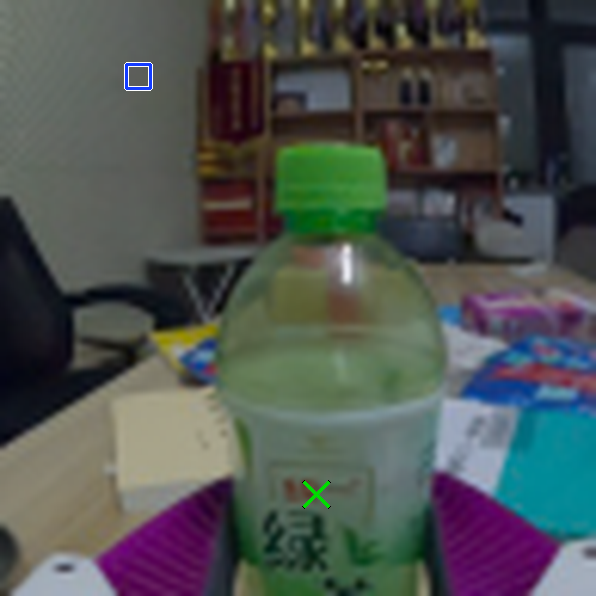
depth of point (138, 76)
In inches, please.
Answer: Roughly 97.4 inches from the viewpoint.
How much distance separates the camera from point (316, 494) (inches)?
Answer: 4.3 inches from the camera.
